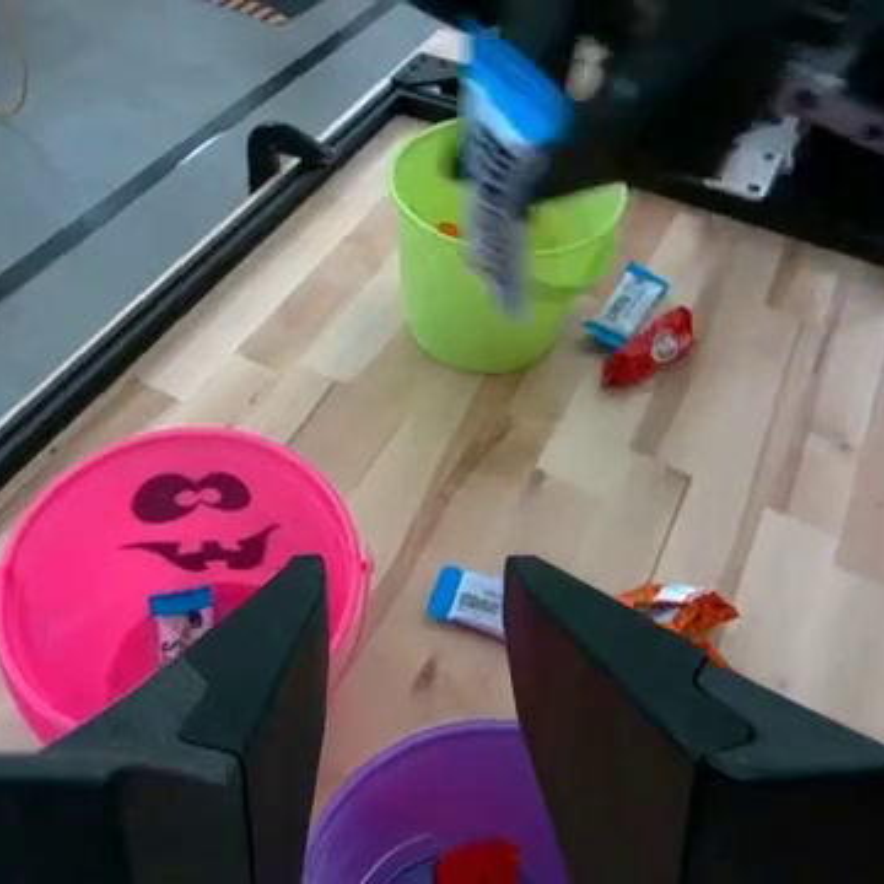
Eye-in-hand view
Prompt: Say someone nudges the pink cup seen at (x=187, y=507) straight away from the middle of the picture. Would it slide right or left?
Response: left

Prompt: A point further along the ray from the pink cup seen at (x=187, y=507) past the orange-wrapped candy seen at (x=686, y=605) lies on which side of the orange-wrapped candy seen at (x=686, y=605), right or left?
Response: right

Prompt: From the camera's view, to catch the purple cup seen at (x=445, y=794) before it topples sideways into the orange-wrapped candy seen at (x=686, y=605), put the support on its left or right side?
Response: right

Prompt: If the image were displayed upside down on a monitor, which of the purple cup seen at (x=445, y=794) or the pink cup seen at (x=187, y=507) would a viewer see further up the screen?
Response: the purple cup

